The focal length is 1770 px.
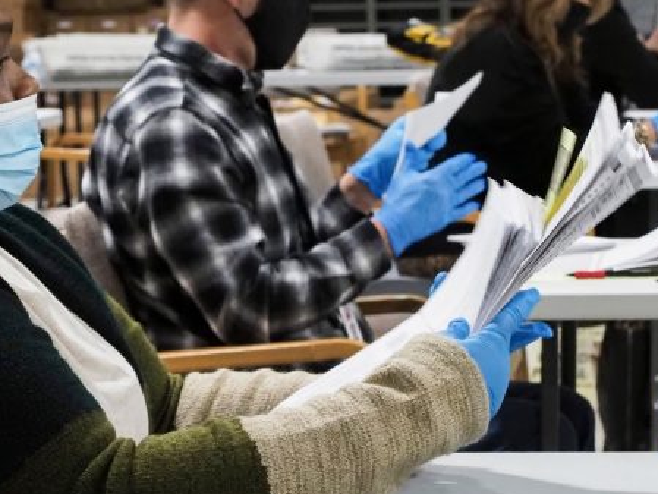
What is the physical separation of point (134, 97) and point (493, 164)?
1494mm

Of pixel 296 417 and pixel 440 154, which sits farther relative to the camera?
pixel 440 154

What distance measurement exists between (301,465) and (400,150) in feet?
5.17

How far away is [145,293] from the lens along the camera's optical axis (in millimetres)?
2429

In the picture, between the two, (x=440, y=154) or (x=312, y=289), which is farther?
(x=440, y=154)

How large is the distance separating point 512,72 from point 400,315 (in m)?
0.73

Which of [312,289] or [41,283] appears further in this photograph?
[312,289]

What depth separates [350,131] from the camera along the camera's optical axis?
7851 mm

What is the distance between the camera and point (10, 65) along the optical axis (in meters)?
1.35

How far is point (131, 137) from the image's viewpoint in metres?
2.39

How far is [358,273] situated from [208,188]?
27 cm

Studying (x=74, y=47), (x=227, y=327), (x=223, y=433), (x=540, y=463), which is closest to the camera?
(x=223, y=433)

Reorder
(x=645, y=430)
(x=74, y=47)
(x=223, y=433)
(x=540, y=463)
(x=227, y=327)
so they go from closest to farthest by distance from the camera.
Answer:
(x=223, y=433) < (x=540, y=463) < (x=227, y=327) < (x=645, y=430) < (x=74, y=47)

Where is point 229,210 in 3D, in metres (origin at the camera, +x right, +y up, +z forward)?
(-0.13, 0.05, 2.32)

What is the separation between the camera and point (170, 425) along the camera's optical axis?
5.51ft

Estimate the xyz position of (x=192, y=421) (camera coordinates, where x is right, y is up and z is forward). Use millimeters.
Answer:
(-129, -165, 1670)

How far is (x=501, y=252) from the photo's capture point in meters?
1.44

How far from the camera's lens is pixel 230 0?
105 inches

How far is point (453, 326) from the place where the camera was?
55.5 inches

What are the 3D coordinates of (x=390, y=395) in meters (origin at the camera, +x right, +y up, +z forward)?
(0.04, -0.11, 1.27)

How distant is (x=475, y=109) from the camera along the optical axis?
374 centimetres

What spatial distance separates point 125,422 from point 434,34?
4.67 meters

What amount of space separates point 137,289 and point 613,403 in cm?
137
